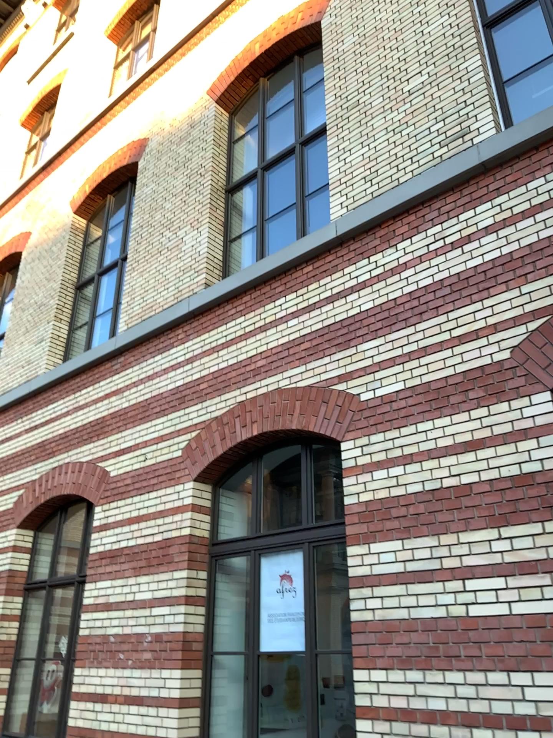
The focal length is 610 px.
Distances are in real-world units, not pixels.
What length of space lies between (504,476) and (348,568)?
1266 mm

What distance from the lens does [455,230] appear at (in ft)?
15.1

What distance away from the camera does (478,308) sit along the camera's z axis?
14.0 ft

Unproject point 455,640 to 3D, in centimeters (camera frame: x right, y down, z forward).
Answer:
(106, 164, 361)

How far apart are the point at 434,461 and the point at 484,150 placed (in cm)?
237

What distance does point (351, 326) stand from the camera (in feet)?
16.2

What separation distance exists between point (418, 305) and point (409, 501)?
57.8 inches

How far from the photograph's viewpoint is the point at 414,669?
3719 millimetres

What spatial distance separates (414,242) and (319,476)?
79.1 inches

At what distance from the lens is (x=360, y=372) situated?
15.6ft

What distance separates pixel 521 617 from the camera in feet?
11.2

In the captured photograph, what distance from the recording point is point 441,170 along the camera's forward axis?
4.83 metres

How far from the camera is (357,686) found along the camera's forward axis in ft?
13.1

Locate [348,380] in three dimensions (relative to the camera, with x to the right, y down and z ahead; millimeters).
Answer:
(573, 150, 4789)

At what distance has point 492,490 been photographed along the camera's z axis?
375 centimetres

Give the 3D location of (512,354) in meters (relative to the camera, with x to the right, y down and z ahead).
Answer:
(1.54, -0.04, 3.96)

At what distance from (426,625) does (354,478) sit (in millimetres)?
1114
